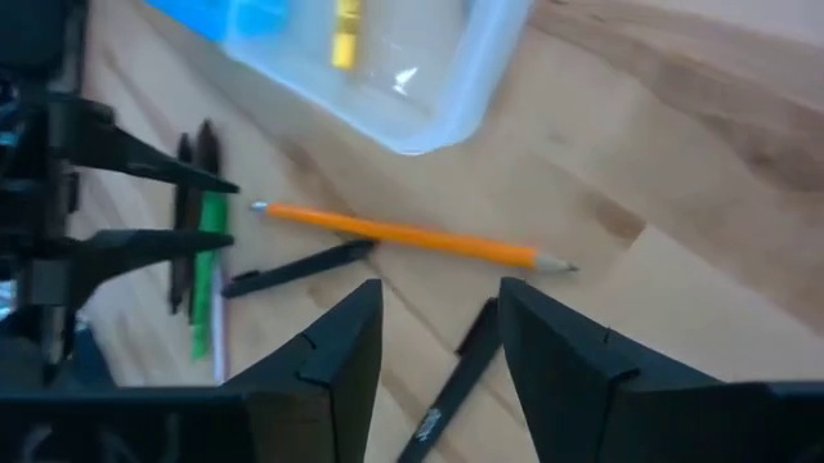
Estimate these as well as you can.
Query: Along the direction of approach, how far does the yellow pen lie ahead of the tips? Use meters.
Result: 0.109 m
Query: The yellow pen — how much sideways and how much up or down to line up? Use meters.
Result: 0.039 m left, 0.075 m up
